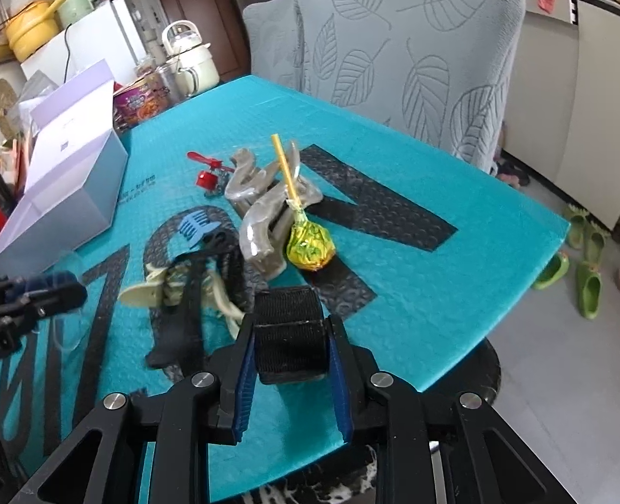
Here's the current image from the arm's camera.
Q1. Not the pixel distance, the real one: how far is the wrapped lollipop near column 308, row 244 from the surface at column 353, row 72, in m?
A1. 0.394 meters

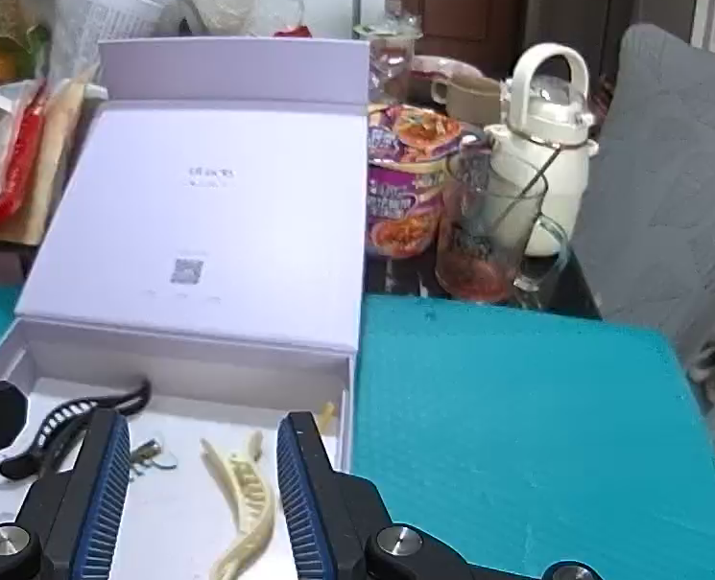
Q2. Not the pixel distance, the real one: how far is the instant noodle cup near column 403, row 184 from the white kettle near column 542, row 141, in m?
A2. 0.135 meters

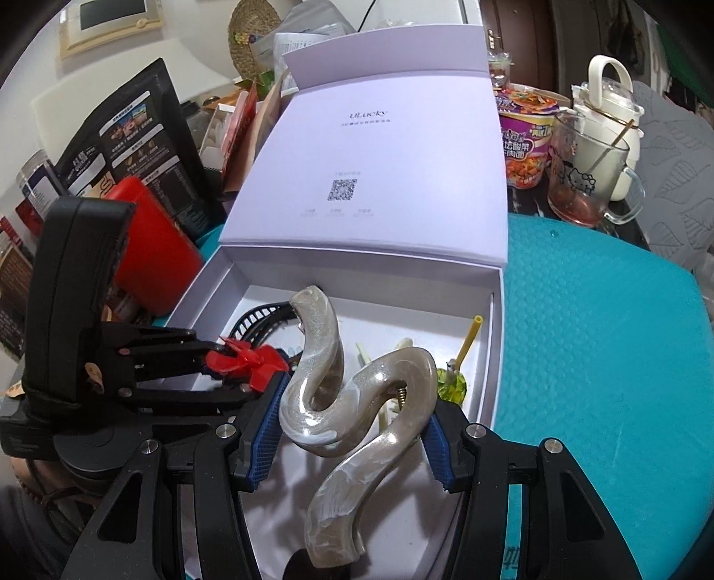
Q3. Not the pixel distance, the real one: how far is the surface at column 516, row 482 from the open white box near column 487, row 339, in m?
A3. 0.091 meters

